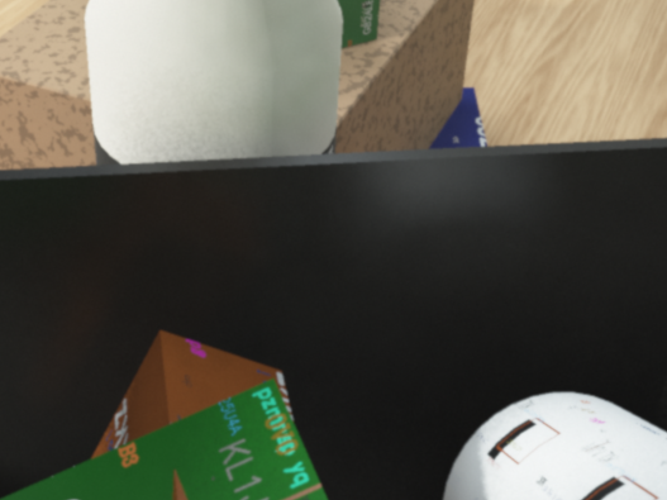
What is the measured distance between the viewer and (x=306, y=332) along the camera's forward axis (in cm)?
38.0

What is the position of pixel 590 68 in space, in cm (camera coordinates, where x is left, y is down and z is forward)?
(-15.0, -10.6, 74.3)

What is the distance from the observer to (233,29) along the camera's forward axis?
343 millimetres

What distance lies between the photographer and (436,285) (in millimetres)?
377

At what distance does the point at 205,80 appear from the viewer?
34.6cm

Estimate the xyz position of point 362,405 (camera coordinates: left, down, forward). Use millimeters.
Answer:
(-9, 50, 403)

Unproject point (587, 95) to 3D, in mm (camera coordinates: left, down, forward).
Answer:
(-144, -87, 718)

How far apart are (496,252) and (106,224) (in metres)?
0.114

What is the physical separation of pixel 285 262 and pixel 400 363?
57mm

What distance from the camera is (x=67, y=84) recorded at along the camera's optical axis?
49.7 cm

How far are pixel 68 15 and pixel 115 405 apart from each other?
219mm

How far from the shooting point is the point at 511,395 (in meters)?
0.412

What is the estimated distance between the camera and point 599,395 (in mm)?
418

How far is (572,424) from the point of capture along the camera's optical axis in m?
0.314

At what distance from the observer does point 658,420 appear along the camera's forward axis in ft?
1.400
